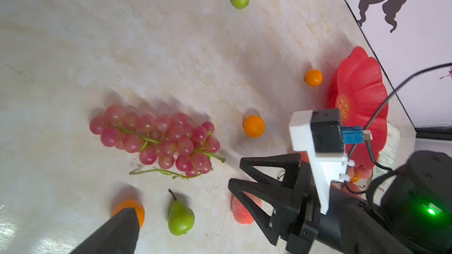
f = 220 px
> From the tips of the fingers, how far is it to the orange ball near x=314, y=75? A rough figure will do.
0.37 m
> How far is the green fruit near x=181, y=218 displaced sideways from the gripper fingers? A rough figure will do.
0.06 m left
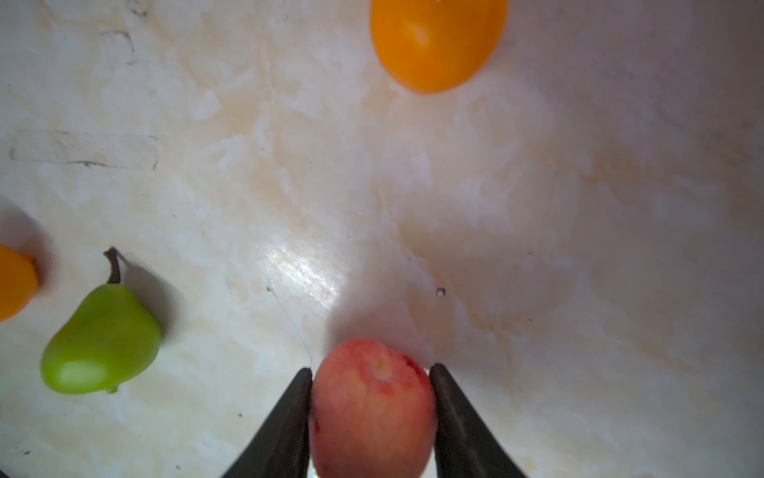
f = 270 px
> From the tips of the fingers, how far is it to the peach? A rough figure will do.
0.02 m
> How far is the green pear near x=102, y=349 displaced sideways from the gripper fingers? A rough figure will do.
0.09 m left
